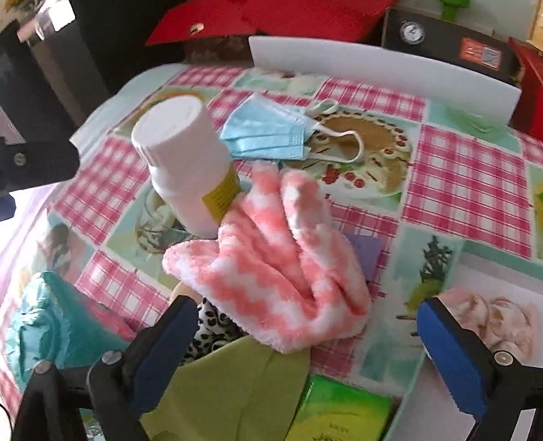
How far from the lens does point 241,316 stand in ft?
0.431

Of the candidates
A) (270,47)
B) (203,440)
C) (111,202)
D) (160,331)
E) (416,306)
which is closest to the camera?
(160,331)

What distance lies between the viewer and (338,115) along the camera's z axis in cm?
27.3

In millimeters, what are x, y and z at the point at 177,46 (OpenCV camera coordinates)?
(-261, -453, 611)

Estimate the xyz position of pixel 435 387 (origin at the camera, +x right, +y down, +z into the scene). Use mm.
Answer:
(96, 103, 127)

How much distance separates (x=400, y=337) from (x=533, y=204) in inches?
7.29

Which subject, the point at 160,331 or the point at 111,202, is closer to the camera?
the point at 160,331

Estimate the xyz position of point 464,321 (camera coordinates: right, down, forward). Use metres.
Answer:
(0.099, 0.054, 0.114)

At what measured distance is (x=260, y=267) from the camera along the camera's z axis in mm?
138

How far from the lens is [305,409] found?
0.410 feet

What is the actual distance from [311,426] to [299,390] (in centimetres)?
2.7

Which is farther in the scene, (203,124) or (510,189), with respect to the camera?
(510,189)

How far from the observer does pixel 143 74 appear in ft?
1.460

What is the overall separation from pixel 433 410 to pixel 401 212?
14.8 cm

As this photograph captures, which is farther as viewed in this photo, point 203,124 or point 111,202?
point 111,202

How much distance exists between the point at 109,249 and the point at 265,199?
17.9 cm

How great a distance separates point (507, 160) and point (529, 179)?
0.030 m

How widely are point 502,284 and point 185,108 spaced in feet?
0.807

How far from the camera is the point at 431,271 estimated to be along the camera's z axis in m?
0.173

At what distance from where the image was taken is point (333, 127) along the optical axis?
0.265 meters

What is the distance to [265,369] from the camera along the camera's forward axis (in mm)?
146

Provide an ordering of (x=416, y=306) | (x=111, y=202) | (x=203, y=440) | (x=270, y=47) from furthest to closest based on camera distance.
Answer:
(x=270, y=47) > (x=111, y=202) > (x=416, y=306) > (x=203, y=440)

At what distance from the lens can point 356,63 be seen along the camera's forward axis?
0.327 metres
